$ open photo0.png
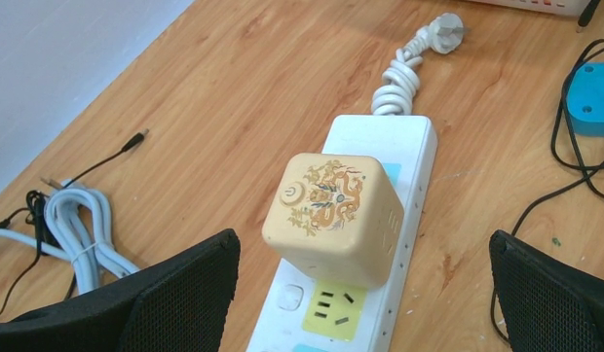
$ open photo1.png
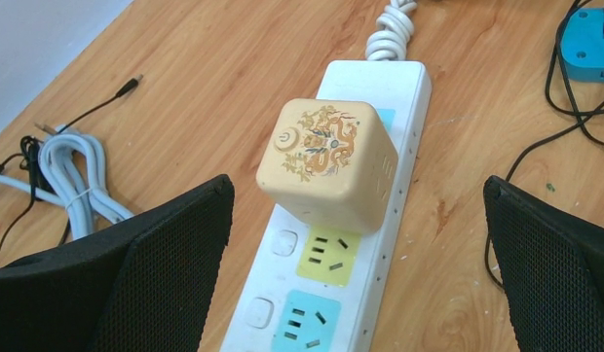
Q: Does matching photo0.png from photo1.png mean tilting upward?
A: Yes.
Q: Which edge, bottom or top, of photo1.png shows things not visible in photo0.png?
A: Bottom.
